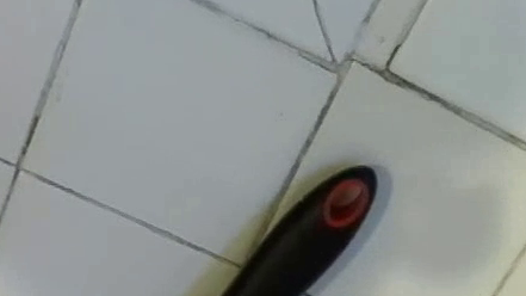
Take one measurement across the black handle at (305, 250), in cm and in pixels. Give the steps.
Actual size ≈ 3.0 cm
Edge pixels: (277, 222), (325, 270)
Size in pixels = √((325 - 277)² + (270 - 222)²) = 68 px
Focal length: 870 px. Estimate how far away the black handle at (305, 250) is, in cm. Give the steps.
Depth = focal length · actual size / size in pixels = 870 · 3.0 / 68 = 38.4 cm
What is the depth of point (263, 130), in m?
0.38
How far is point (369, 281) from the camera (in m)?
0.41
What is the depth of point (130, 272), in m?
0.41
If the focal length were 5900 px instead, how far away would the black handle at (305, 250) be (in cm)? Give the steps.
Depth = focal length · actual size / size in pixels = 5900 · 3.0 / 68 = 260.3 cm
